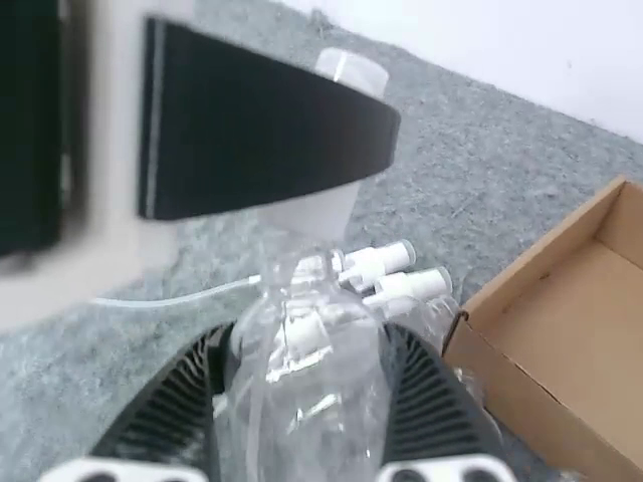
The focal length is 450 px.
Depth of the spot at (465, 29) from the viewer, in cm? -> 47.6 centimeters.
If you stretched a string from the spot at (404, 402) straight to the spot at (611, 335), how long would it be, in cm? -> 24.1 centimeters.
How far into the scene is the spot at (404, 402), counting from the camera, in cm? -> 9.4 centimeters.
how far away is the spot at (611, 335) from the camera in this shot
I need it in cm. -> 27.7 centimeters.
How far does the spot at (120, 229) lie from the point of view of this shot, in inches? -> 2.6 inches.
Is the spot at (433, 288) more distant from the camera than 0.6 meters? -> No.
